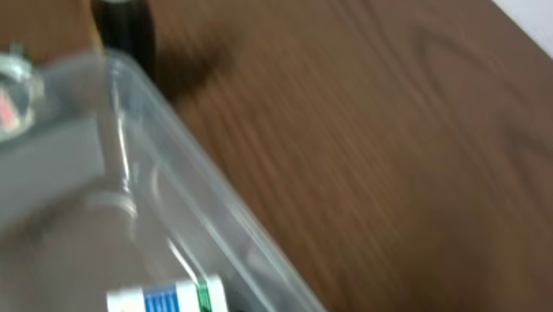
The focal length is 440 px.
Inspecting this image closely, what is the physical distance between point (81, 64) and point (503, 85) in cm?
33.5

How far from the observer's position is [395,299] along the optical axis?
0.897ft

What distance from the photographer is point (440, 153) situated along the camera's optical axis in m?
0.339

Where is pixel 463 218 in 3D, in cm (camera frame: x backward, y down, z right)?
(-31.6, 4.3, 12.7)

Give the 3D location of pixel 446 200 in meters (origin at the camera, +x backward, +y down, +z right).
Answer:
(-0.319, 0.032, 0.116)

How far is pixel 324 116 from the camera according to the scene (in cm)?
32.9

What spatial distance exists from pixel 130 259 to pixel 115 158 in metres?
0.066

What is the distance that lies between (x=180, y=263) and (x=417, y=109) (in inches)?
8.52

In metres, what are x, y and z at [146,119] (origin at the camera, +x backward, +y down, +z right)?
(-0.288, -0.024, -0.087)

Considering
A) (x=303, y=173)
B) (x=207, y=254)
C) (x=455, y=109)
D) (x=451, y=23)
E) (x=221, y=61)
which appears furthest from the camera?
(x=451, y=23)

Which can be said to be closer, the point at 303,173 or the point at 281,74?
the point at 303,173

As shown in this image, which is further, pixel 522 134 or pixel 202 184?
pixel 522 134

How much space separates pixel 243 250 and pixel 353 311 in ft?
0.244

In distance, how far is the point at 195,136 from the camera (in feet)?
0.958

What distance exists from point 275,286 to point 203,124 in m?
0.117

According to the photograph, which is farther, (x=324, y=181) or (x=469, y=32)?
(x=469, y=32)

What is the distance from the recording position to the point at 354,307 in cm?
26.4

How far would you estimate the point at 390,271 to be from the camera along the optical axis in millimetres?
281

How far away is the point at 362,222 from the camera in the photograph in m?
0.293

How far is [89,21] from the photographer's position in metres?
0.317

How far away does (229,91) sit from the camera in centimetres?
31.7

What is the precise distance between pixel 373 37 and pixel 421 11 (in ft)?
0.210

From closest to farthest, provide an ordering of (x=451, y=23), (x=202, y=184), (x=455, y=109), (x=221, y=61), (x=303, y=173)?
(x=202, y=184) < (x=303, y=173) < (x=221, y=61) < (x=455, y=109) < (x=451, y=23)
